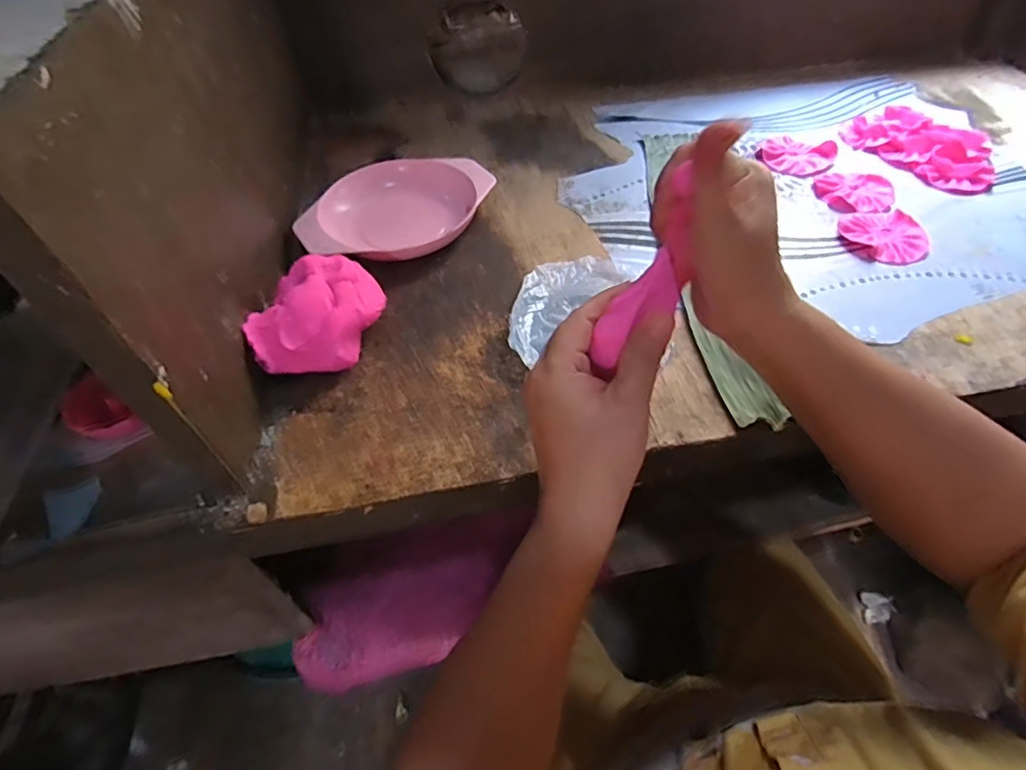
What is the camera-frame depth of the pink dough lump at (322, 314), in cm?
42.0
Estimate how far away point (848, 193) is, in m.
0.55
